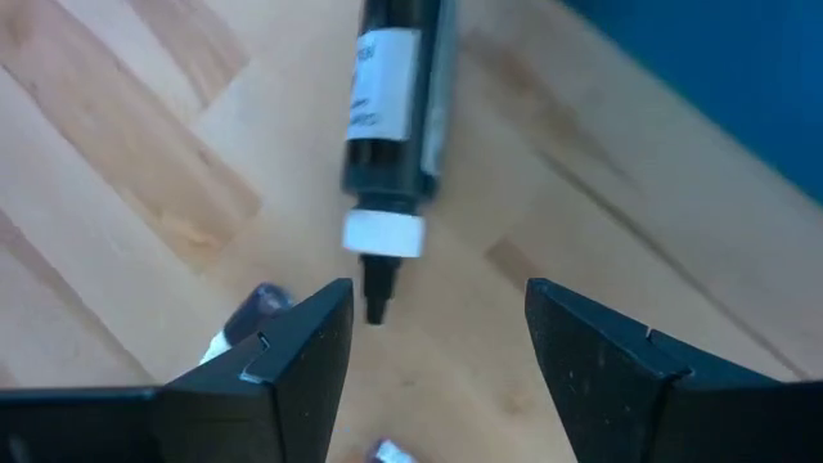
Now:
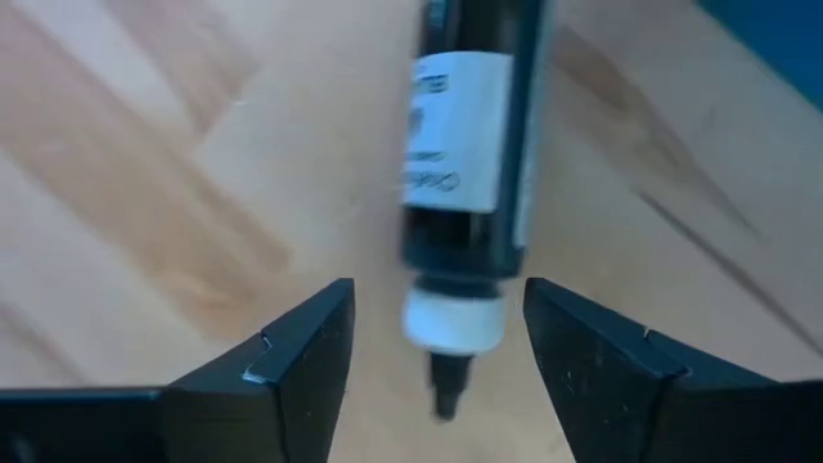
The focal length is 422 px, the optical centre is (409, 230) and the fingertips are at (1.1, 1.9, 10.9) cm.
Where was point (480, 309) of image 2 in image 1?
[401, 220]
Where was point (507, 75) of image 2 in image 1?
[416, 44]
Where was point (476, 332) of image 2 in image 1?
[398, 239]
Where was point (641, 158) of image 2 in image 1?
[538, 125]
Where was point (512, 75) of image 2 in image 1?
[420, 43]
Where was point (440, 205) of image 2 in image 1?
[365, 135]
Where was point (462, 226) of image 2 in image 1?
[381, 151]
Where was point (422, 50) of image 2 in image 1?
[360, 34]
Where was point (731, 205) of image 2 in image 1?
[613, 162]
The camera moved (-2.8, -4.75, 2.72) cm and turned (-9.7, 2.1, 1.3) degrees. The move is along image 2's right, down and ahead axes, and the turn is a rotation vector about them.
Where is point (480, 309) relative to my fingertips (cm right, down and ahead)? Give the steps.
Same point in image 1: (401, 220)
Lens distortion: small
Corrected for the turn = (401, 220) rotated by (9.7, -2.1, -1.3) degrees = (384, 148)
Disparity in y = 148 - 309 = -161 px
Pixels from centre = 148 - 230 = -82 px
Depth = (focal length * move down - pixels from centre * move ahead) / disparity = (422 * (-4.75) - (-82) * 2.72) / (-161) = (-2004.5 - (-223.04)) / (-161) = -1781.46 / (-161) = 11.1 cm
Right of the camera = (x - centre x) * depth / focal length = (480 - 409) * 11.1 / 422 = 1.9 cm
Down from the camera = (y - centre y) * depth / focal length = (309 - 230) * 11.1 / 422 = 2.1 cm
From the fingertips = (right, down, depth) - fingertips = (1.9, 2.1, 11.1) - (1.1, 1.9, 10.9) = (0.8, 0.2, 0.2) cm
Between the fingers? yes
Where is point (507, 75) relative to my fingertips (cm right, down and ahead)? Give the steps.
Same point in image 1: (416, 44)
Lens distortion: small
Corrected for the turn = (416, 44) rotated by (9.7, -2.1, -1.3) degrees = (395, -49)
Disparity in y = -49 - 75 = -124 px
Pixels from centre = -49 - 230 = -279 px
Depth = (focal length * move down - pixels from centre * move ahead) / disparity = (422 * (-4.75) - (-279) * 2.72) / (-124) = (-2004.5 - (-758.88)) / (-124) = -1245.62 / (-124) = 10.0 cm
Right of the camera = (x - centre x) * depth / focal length = (507 - 409) * 10.0 / 422 = 2.3 cm
Down from the camera = (y - centre y) * depth / focal length = (75 - 230) * 10.0 / 422 = -3.7 cm
From the fingertips = (right, down, depth) - fingertips = (2.3, -3.7, 10.0) - (1.1, 1.9, 10.9) = (1.2, -5.6, -0.9) cm
Between the fingers? no
